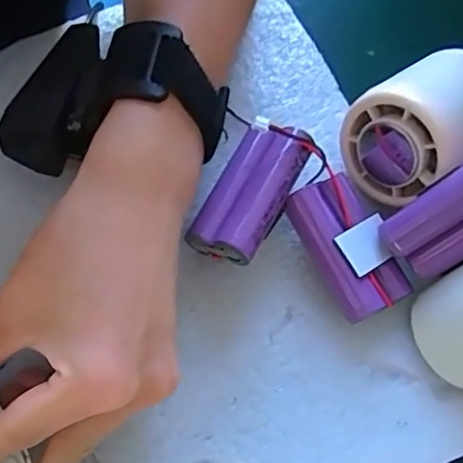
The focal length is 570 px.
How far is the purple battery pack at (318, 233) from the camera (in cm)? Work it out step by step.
Opposite edges: (309, 184), (382, 309)
Physical span ≈ 6.8 cm
Span in pixels = √((382 - 309)² + (309 - 184)²) = 145 px
Distance = focal length · physical span / span in pixels = 570 · 6.8 / 145 = 26.7 cm
